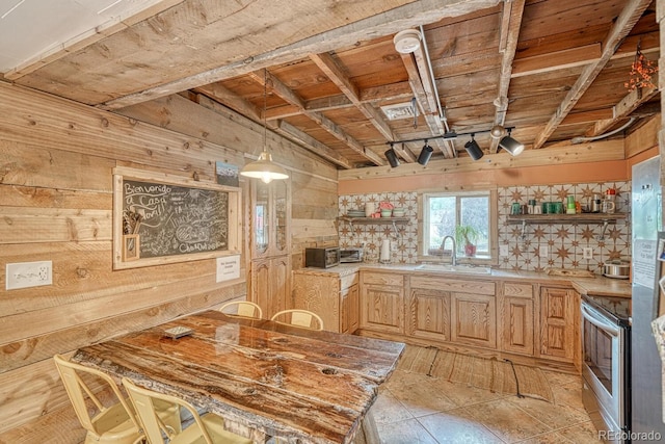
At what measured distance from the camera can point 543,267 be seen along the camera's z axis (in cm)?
355

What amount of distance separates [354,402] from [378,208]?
11.2ft

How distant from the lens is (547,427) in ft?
7.34

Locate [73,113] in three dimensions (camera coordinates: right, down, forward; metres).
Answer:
(-1.50, -0.62, 1.77)

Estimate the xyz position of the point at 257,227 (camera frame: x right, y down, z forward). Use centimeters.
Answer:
(-77, 5, 312)

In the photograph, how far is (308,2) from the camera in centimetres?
102

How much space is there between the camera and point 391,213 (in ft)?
14.1

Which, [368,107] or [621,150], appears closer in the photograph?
[368,107]

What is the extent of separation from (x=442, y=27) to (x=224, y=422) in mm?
2090

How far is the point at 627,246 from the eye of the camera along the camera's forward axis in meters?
3.21

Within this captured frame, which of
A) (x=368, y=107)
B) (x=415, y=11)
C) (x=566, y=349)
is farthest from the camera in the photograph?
(x=566, y=349)

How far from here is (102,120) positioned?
1.90m

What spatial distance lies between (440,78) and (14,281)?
2.73m

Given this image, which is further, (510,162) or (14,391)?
(510,162)

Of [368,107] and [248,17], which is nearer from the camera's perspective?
[248,17]

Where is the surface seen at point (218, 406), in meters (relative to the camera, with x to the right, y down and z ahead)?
(-0.44, 0.72, 1.19)

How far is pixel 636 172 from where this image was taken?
73.7 inches

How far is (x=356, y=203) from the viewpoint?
15.2 ft

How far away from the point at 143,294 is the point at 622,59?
11.2 ft

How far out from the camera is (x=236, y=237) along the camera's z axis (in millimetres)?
2836

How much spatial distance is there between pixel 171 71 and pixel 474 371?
11.6 ft

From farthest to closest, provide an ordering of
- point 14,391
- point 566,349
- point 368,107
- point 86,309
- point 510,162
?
point 510,162 → point 566,349 → point 368,107 → point 86,309 → point 14,391

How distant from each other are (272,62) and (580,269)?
3829 millimetres
